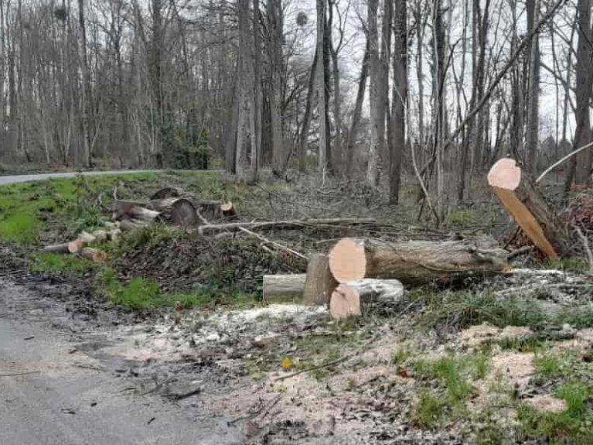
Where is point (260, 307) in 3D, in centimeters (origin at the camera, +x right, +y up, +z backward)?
(-45, -108, -761)

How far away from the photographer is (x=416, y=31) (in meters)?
17.0

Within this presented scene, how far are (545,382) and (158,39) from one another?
32.8 m

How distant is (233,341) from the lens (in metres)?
6.34

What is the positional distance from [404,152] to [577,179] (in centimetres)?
1010

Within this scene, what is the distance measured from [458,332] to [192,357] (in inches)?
102

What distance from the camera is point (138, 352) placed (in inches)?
245

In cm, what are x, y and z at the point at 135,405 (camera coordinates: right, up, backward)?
(-129, -147, -480)

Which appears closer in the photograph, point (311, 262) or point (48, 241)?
point (311, 262)

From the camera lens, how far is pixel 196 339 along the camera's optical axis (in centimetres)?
655

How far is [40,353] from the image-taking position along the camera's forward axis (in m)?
6.07

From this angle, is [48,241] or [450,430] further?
[48,241]

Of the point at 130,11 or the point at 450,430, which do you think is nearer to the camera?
the point at 450,430

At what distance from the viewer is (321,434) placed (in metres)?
4.15

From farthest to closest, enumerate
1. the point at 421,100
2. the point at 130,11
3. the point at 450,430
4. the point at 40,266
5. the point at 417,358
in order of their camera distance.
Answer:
the point at 130,11 > the point at 421,100 > the point at 40,266 > the point at 417,358 > the point at 450,430

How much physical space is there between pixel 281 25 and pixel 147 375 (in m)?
25.1

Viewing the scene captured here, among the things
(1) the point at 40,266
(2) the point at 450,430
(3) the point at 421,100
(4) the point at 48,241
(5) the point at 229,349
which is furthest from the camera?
(3) the point at 421,100

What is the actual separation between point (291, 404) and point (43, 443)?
1.79m

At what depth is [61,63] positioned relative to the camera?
4140 cm

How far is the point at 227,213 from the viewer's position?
13.0 meters

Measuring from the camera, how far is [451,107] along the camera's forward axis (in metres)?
24.1

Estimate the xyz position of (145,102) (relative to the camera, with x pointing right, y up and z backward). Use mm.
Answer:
(-9663, 7679, -38264)

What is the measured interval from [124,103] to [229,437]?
41764 millimetres
